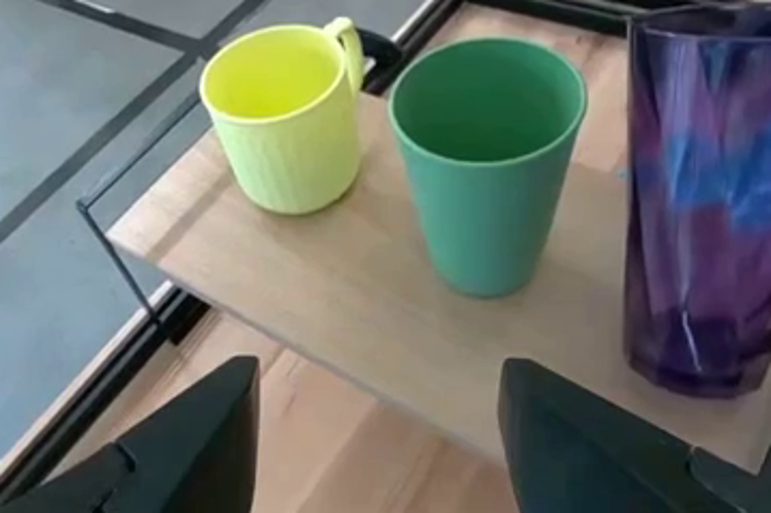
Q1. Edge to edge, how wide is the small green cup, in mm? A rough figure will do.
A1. 79 millimetres

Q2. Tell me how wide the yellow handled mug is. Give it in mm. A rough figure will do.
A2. 80 millimetres

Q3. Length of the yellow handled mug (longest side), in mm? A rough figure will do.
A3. 115 millimetres

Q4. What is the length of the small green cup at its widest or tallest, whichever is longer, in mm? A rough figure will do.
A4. 124 millimetres

